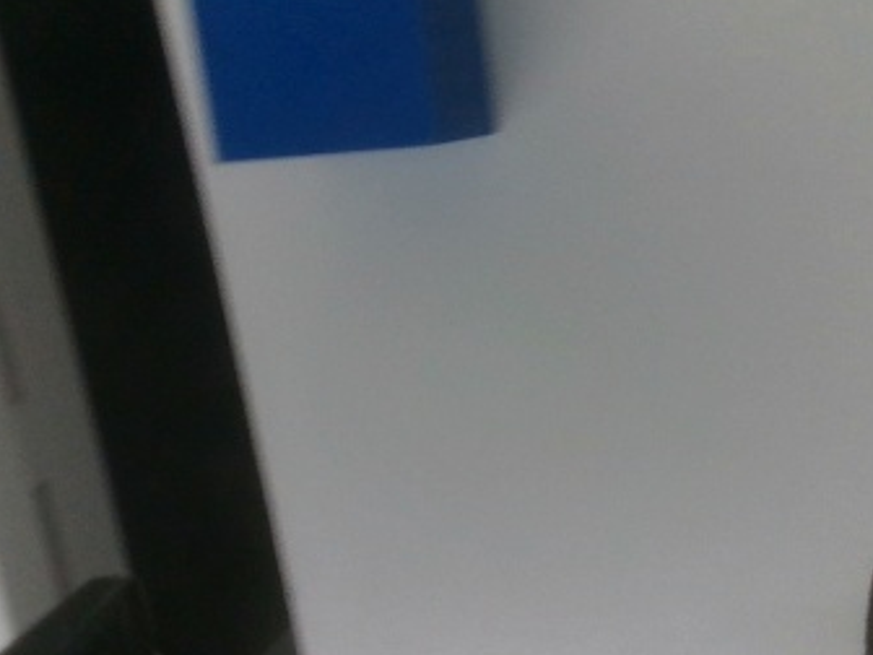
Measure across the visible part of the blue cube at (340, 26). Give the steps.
Actual size ≈ 6.1 cm
Endpoints: (201, 47), (479, 7)
Size in pixels = √((479 − 201)² + (47 − 7)²) = 281 px
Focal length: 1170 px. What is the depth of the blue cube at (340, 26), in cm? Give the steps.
Distance from the camera = focal length × actual size / size in pixels = 1170 × 6.1 / 281 = 25.4 cm
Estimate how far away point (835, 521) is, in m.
0.270
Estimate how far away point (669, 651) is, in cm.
28.9
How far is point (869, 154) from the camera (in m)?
0.252
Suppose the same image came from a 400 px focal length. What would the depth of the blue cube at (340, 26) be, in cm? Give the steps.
Distance from the camera = focal length × actual size / size in pixels = 400 × 6.1 / 281 = 8.7 cm
